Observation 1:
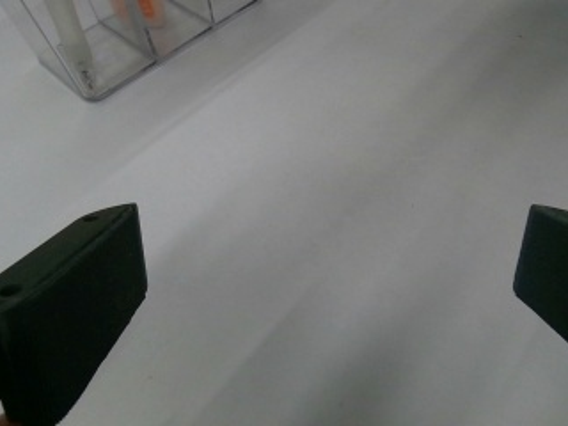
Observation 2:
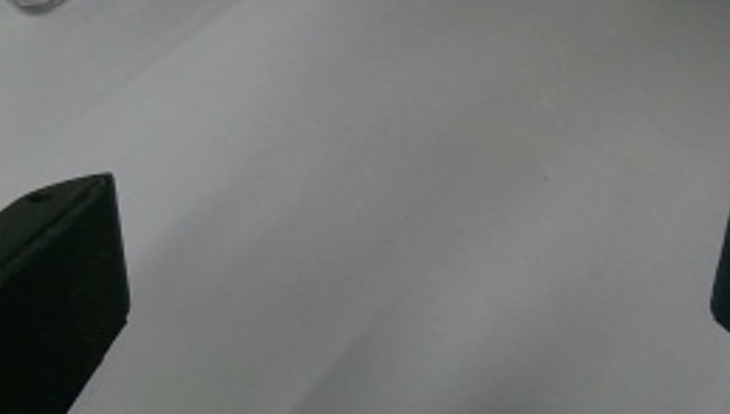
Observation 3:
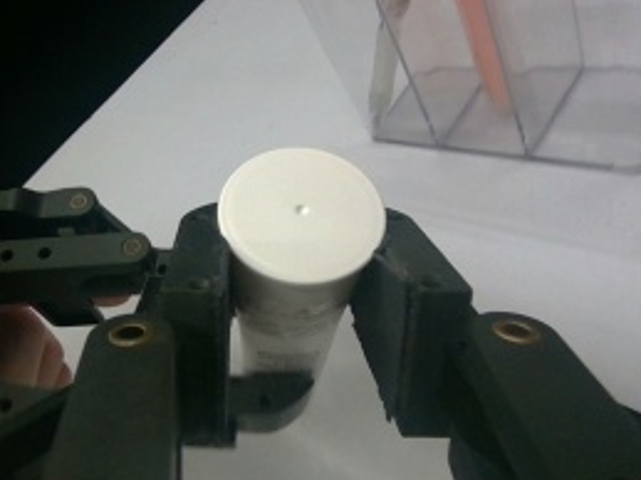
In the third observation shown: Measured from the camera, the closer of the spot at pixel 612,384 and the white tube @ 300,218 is the white tube @ 300,218.
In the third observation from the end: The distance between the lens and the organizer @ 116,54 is 195 mm.
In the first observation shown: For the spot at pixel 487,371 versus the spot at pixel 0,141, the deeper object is the spot at pixel 0,141.
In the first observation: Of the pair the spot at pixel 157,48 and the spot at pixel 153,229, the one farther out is the spot at pixel 157,48.
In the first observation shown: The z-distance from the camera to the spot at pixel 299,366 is 131 mm.
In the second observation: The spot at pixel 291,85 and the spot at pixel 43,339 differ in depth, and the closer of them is the spot at pixel 43,339.
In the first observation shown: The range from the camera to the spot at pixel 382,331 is 136 mm.
